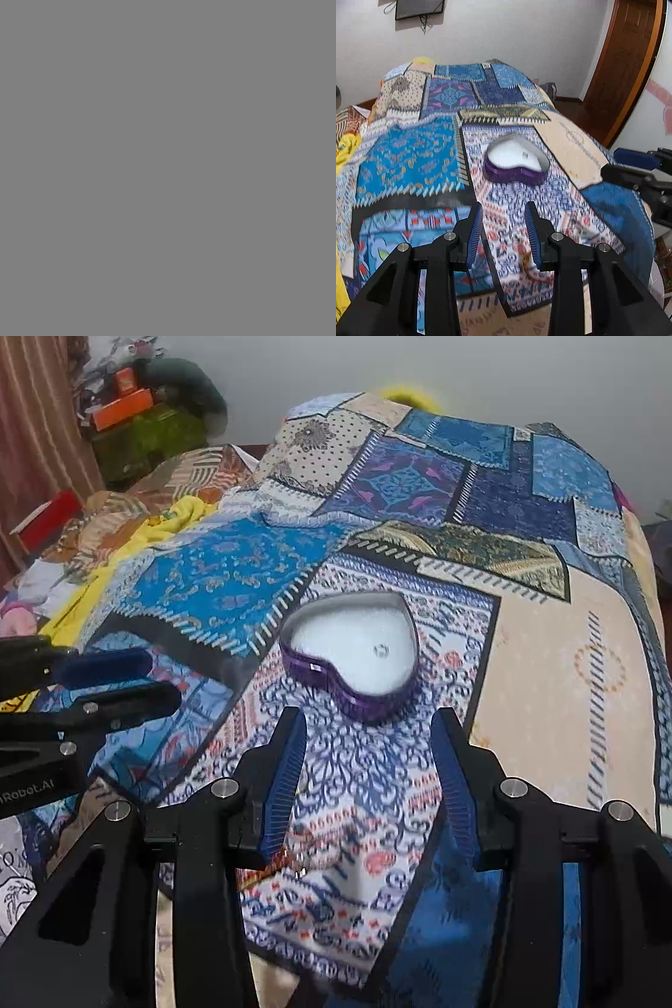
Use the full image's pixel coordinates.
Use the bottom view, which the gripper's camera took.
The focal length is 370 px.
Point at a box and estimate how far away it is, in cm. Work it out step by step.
Pixel: (352, 652)
Opposite edges: (284, 666), (420, 653)
Apparent span = √((420 - 284)² + (666 - 653)²) = 137 px
Real span ≈ 9.4 cm
Distance = focal length × real span / apparent span = 370 × 9.4 / 137 = 25.4 cm
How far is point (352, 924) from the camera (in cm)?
13.7
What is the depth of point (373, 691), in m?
0.225
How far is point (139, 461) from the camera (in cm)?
131.3
